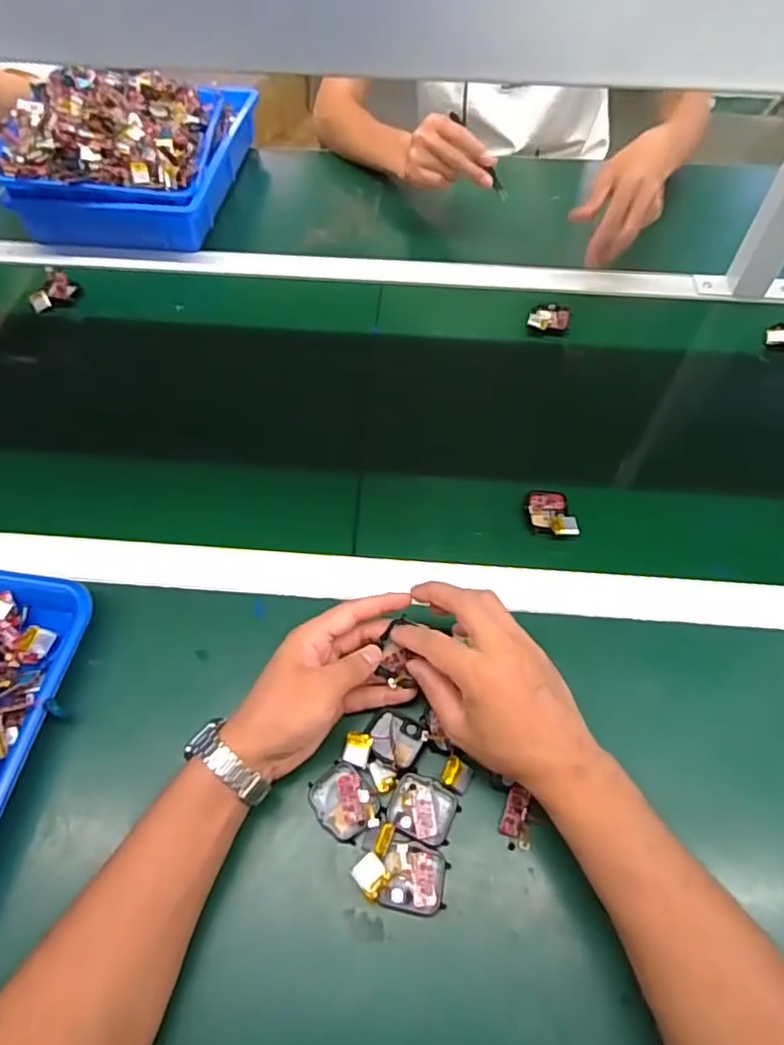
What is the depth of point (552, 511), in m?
0.553
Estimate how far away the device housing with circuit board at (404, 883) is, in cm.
39.6
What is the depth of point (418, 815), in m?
0.414
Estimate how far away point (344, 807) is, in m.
0.411
